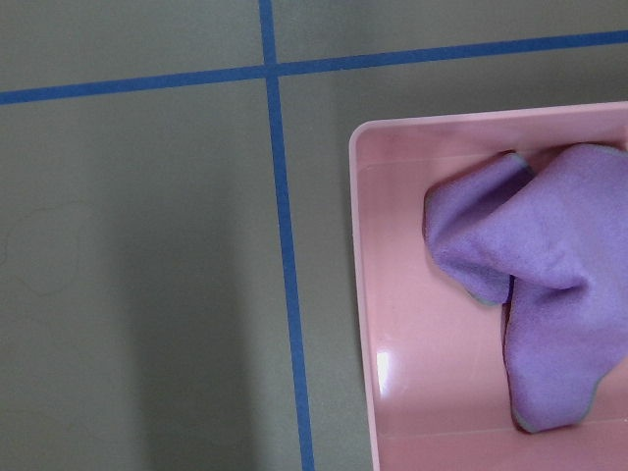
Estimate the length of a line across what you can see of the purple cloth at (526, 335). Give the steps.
True span: about 20.2 cm
Opposite edges: (526, 170), (526, 429)
Span in the image = 429 - 170 = 259 px
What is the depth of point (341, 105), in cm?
36.2
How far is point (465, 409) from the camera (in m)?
0.364
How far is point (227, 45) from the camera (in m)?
0.362
